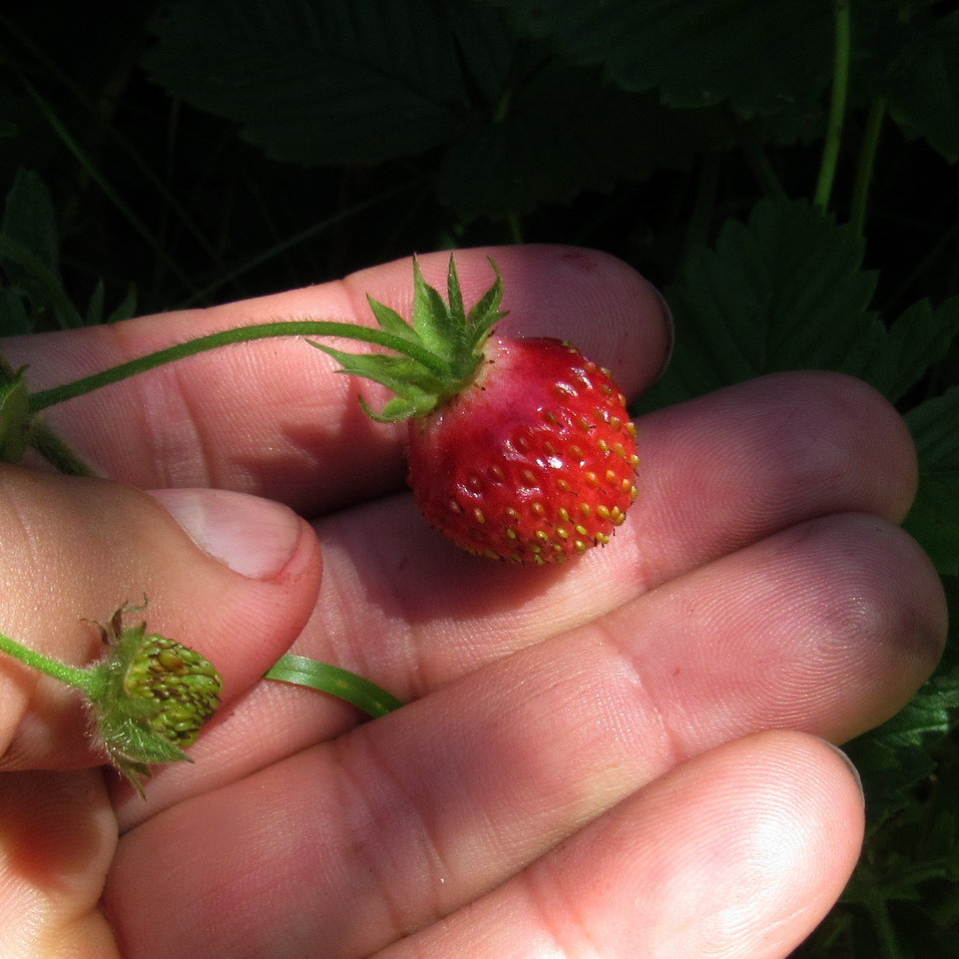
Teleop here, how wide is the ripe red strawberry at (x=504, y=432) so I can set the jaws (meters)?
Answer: 0.018 meters
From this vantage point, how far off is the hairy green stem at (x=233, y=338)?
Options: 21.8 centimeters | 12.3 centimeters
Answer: 12.3 centimeters
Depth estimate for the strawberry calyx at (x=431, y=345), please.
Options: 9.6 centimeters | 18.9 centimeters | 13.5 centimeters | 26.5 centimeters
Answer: 13.5 centimeters
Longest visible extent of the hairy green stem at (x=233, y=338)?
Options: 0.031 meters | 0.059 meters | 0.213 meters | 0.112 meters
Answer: 0.031 meters
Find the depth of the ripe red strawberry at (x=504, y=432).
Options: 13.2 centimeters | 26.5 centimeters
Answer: 13.2 centimeters
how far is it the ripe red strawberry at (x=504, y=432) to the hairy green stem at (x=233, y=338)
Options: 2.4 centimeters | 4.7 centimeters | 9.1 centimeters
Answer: 2.4 centimeters
